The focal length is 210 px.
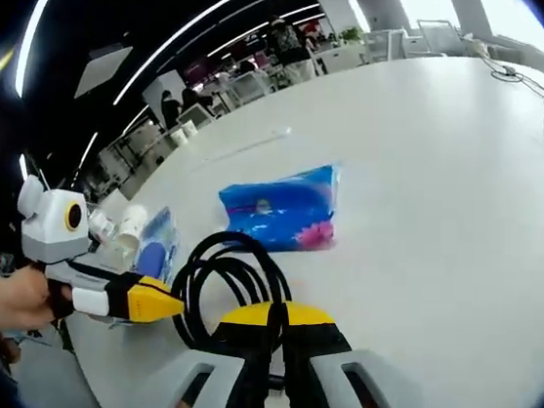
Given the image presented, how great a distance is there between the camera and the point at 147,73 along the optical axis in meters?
3.951

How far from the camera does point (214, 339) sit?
2.52 inches

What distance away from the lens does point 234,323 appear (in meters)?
0.077

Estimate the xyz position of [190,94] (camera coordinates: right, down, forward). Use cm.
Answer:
(-118.9, -162.3, 254.6)

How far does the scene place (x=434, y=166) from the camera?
0.551 feet

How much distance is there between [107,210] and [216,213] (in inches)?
80.61

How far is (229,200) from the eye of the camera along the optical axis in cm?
23.1

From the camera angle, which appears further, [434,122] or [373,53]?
[373,53]

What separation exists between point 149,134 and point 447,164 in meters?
5.938

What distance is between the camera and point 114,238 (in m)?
0.345

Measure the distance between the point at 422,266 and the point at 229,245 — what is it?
0.637 feet

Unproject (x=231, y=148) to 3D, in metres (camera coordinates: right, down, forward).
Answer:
(-0.098, -0.136, 0.488)

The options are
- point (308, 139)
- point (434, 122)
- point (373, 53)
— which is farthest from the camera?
point (373, 53)

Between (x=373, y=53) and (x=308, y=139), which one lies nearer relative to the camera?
(x=308, y=139)

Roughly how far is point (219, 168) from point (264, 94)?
8.448 ft

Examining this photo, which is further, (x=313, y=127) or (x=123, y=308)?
(x=313, y=127)

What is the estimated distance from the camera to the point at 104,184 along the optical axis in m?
4.239

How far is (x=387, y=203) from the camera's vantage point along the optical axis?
169 millimetres

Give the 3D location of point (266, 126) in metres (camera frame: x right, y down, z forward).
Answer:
(-0.015, -0.199, 0.501)

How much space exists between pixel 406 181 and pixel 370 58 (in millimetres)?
2954

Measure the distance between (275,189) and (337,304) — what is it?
12.9 cm

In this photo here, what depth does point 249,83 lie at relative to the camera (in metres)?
2.553

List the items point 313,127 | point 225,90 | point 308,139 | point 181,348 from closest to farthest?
point 181,348 < point 308,139 < point 313,127 < point 225,90
